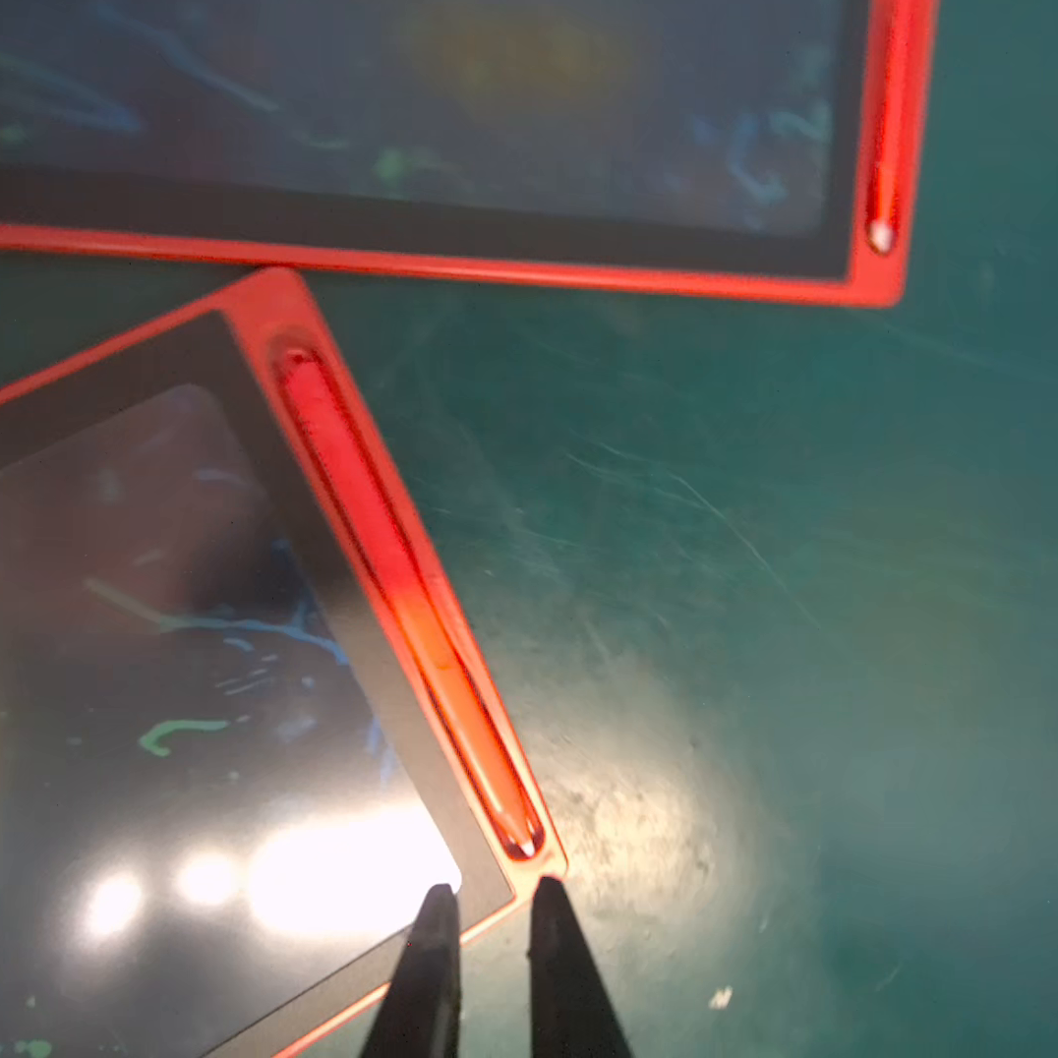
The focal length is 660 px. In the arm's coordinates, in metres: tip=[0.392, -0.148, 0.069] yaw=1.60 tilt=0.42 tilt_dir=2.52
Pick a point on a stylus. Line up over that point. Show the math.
Stylus: at (313, 400)
Spot straight below the gripper: (434, 733)
Gap right in the image ~ -0.022 m
Gap up in the image ~ 0.067 m
Image right, in the arm's axes = (cos(yaw), sin(yaw)) = (cos(1.60), sin(1.60)) = (-0.029, 1.000)
Image up, in the arm's axes = (-sin(yaw), cos(yaw)) = (-1.000, -0.029)
Move = gap right * image right + gap up * image up = -0.022 * (-0.029, 1.000) + 0.067 * (-1.000, -0.029) = (-0.066, -0.024) m
Goal = tip + move = (0.392, -0.148) + (-0.066, -0.024) = (0.326, -0.172) m
Length of the move = sqrt((-0.066)**2 + (-0.024)**2) = 0.070 m
Lined up to begin with (within 0.02 m)? 0.070 >= 0.02, so no
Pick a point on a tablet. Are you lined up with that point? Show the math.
Tablet: at (43, 752)
Spot straight below the gripper: (434, 733)
Gap right in the image ~ -0.074 m
Gap up in the image ~ 0.005 m (measured in the arm's xy plane; from this camera angle, the point appears below the landing spot)
Image right, in the arm's axes = (cos(yaw), sin(yaw)) = (cos(1.60), sin(1.60)) = (-0.029, 1.000)
Image up, in the arm's axes = (-sin(yaw), cos(yaw)) = (-1.000, -0.029)
Move = gap right * image right + gap up * image up = -0.074 * (-0.029, 1.000) + 0.005 * (-1.000, -0.029) = (-0.003, -0.074) m
Goal = tip + move = (0.392, -0.148) + (-0.003, -0.074) = (0.389, -0.222) m
Length of the move = sqrt((-0.003)**2 + (-0.074)**2) = 0.074 m
Lined up (within 0.02 m)? 0.074 >= 0.02, so no
